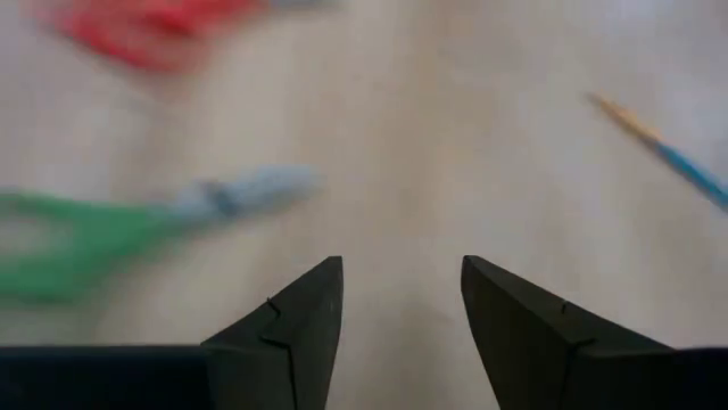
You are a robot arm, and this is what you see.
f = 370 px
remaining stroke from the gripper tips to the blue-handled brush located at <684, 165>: 7.2 centimetres
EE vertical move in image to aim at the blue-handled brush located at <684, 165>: Up
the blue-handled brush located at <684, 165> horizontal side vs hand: Right
